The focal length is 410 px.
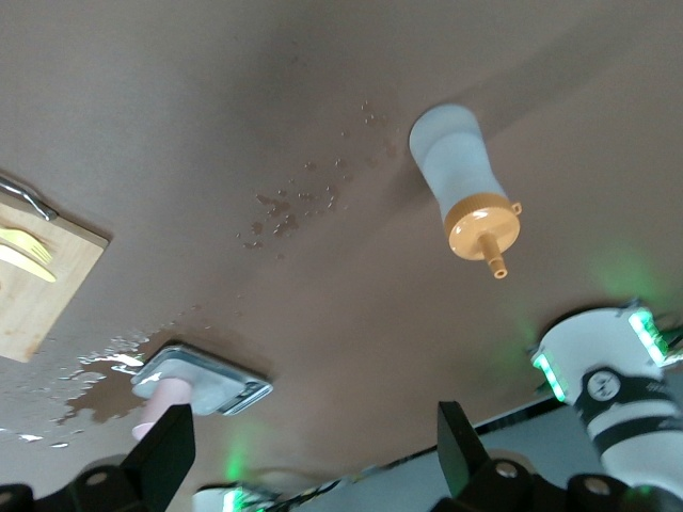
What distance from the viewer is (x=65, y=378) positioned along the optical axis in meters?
0.731

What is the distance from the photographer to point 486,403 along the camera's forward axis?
0.848m

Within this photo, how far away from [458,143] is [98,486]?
344mm

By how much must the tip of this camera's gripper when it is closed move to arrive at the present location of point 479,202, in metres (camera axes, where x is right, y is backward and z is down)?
(0.111, -0.141, -0.101)

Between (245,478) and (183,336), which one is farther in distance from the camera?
(245,478)

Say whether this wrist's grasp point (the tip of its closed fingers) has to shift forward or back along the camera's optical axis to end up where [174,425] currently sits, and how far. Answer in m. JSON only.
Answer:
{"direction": "back", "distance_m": 0.032}

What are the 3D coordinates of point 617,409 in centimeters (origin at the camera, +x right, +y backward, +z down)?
(35.9, -53.7, 19.9)

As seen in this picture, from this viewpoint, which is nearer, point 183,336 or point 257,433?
point 183,336

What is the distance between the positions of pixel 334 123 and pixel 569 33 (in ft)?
0.736

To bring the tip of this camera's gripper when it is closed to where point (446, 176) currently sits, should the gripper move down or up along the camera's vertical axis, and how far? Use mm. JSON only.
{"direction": "up", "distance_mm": 128}

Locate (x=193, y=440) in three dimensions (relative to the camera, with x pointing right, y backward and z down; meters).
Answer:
(-0.055, -0.151, 0.067)

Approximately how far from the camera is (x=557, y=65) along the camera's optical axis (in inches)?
14.96

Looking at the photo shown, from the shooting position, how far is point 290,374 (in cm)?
74.3

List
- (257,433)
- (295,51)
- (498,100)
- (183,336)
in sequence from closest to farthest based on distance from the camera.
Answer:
(295,51) → (498,100) → (183,336) → (257,433)

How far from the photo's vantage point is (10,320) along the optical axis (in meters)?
0.584

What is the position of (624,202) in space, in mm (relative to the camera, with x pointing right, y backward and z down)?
(339, -493, -67)

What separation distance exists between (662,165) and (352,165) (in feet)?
1.144

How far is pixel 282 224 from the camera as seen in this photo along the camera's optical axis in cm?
50.2

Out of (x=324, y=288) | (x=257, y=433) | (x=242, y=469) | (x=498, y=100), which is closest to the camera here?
(x=498, y=100)

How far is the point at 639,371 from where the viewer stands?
0.560 m

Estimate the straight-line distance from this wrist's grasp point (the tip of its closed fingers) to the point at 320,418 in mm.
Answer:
761

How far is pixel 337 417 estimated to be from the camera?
86.9 centimetres

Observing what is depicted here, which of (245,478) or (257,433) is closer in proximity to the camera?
(257,433)

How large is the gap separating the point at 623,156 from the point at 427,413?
623 mm

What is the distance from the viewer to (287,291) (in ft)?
1.925

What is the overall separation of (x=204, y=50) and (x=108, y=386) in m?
0.656

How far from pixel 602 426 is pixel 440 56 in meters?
0.510
